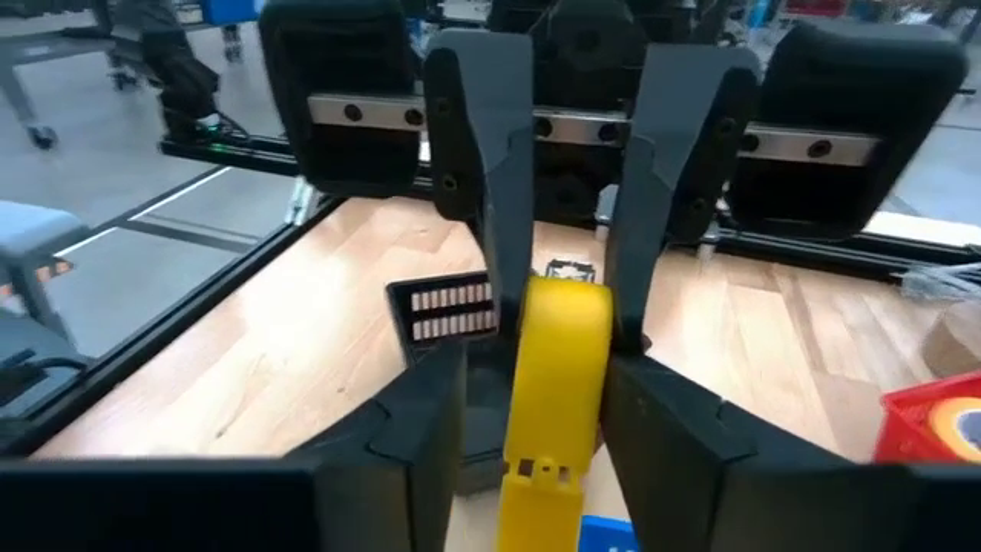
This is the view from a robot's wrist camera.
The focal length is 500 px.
the stapler @ (555, 376) distance (gripper tips) (millimetres): 13
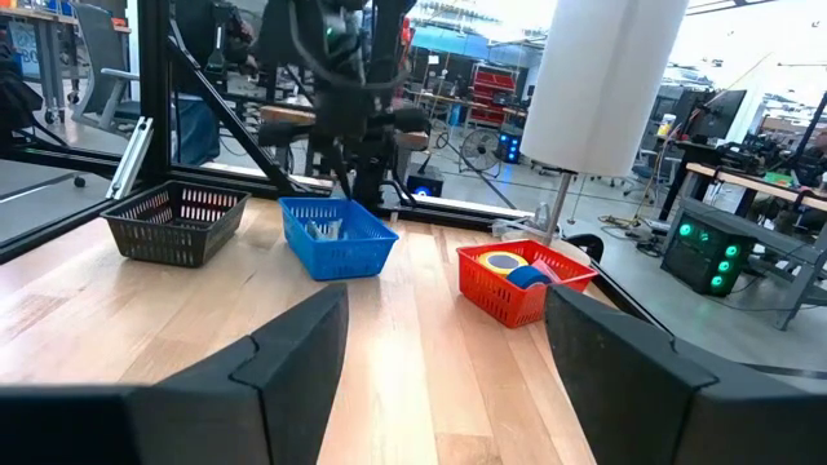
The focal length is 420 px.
the blue roll @ (525, 274) distance (gripper tips) (millimetres): 373
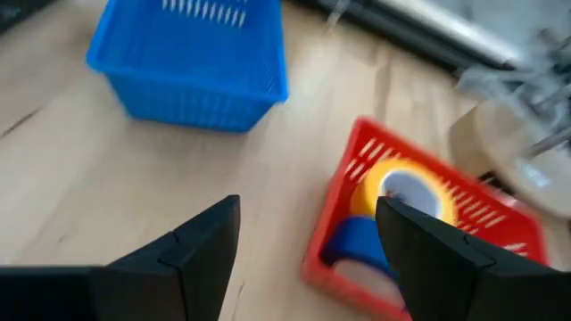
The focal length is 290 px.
the blue basket @ (193, 61) distance (gripper tips) (millimetres): 191
